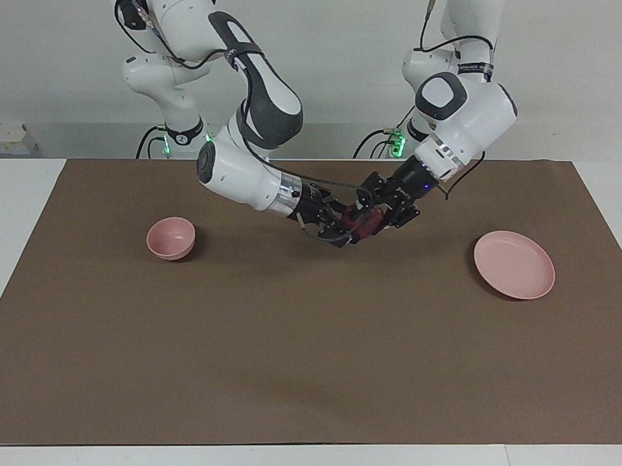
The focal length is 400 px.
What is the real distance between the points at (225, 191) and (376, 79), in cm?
132.5
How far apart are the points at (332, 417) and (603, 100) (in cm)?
197.5
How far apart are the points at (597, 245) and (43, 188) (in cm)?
155.6
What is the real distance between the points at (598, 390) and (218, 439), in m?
0.80
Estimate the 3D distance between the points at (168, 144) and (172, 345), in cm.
74.9
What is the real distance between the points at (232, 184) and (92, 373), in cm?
54.2
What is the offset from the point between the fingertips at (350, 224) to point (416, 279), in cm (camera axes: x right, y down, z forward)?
18.6, 13.5, 14.8
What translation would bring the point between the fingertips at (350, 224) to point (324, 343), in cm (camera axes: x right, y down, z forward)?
-5.3, 26.9, 4.7
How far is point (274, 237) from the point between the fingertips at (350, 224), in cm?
28.4
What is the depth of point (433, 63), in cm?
111.6
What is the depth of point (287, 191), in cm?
69.7
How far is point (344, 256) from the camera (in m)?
1.03
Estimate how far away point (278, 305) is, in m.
0.95
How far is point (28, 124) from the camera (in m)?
1.88
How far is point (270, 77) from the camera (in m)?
0.65
